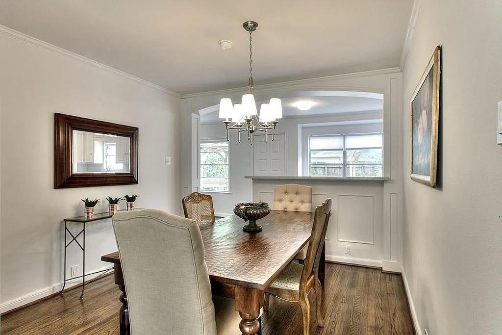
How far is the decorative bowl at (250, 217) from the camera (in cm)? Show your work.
Endpoints: (233, 210), (270, 210)
True span ≈ 30.4 cm
Span in the image = 270 - 233 = 37 px
Focal length ≈ 290 px
Depth = focal length * true span / span in the image = 290 * 30.4 / 37 = 238.3 cm
